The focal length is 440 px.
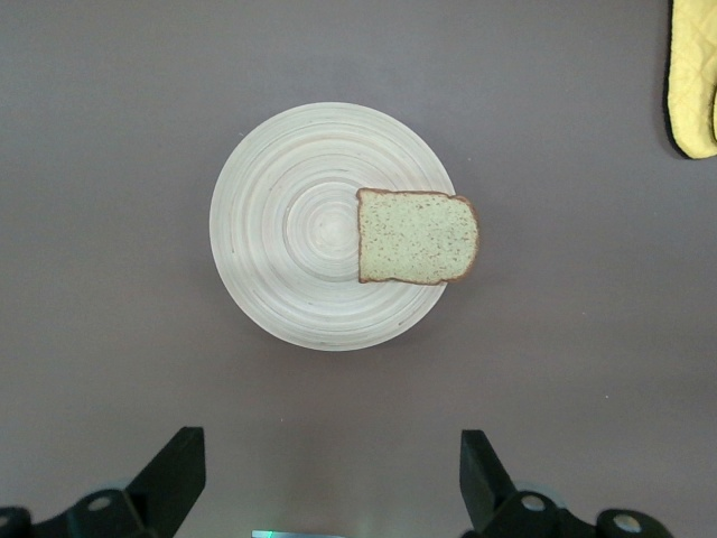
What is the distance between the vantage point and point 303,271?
1.837 feet

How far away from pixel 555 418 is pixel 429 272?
0.982 ft

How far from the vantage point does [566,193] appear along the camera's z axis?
545 millimetres

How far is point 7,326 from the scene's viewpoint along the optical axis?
1.915 feet

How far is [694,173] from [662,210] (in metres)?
0.056

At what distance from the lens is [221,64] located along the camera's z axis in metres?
0.516

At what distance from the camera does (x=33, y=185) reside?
544 millimetres

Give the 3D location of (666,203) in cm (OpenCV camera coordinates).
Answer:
(38.5, -8.9, 54.5)

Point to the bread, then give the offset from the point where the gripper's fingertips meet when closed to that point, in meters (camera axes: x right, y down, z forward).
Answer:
(417, 238), offset (0.075, -0.104, 0.349)

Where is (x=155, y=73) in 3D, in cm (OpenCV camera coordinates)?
(-24.8, -24.0, 51.6)

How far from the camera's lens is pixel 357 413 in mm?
613

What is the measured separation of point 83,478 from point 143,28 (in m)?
0.623

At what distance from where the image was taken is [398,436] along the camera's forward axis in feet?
2.036

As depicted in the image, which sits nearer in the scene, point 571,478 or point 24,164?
point 24,164

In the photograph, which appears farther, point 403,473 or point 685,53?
point 403,473

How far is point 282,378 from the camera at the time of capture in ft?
1.979

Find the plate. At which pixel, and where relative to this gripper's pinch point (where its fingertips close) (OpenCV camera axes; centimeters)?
[291,248], offset (-7.9, -9.5, 39.1)

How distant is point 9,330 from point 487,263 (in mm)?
650

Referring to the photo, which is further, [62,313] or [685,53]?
[62,313]
